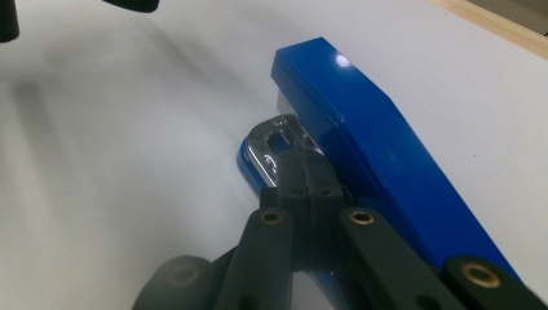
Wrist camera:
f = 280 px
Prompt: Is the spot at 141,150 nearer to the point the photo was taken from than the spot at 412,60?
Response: yes

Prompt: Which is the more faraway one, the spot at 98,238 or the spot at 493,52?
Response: Of the pair the spot at 98,238 and the spot at 493,52, the one farther out is the spot at 493,52.

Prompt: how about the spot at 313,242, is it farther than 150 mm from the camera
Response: no

